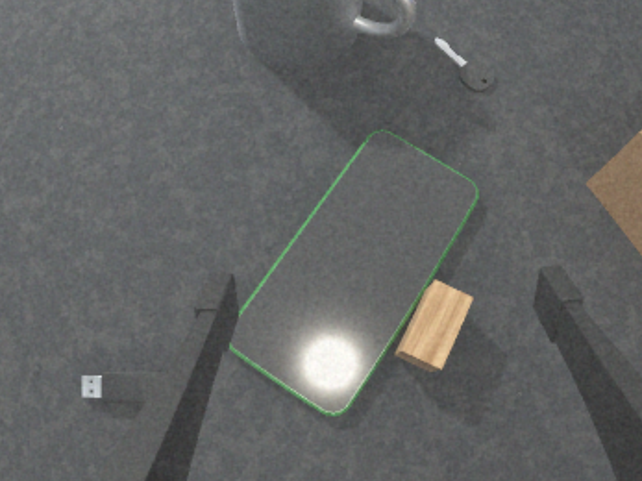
Need to know the nearer one: the mug at (306, 6) or the key at (469, 69). Answer in a sentence.
For the mug at (306, 6) versus the key at (469, 69), closer to the camera is the mug.

Need to know the nearer one: point (43, 141) or the block at (433, 326). Answer in a sentence.
For point (43, 141) versus the block at (433, 326), closer to the camera is the block at (433, 326).

Need to know the nearer one: point (102, 417) or point (548, 58). Answer in a sentence.
For point (102, 417) versus point (548, 58), closer to the camera is point (102, 417).

What is the depth value of the phone at (354, 272)? Measure in centimetres. Answer in a sentence.
The camera's distance to the phone at (354, 272) comes out to 27.3 centimeters.

Give the depth of point (195, 274) relative to the camera. Measure in centimetres. Answer in a sentence.
Relative to the camera, point (195, 274) sits at a depth of 28.0 centimeters.

Give an estimate of the distance between the phone at (354, 272) and the key at (469, 69). Measure in centimetres. Answer in a sentence.
The real-world distance between the phone at (354, 272) and the key at (469, 69) is approximately 15.6 centimeters.

How far away from the viewer does point (235, 402) sit? Measure in centimetres. Answer in a sentence.
The camera is separated from point (235, 402) by 26.0 centimeters.

Point (26, 380) — depth? Measure in centimetres. Answer in a sentence.
The scene depth at point (26, 380) is 26.0 centimeters.

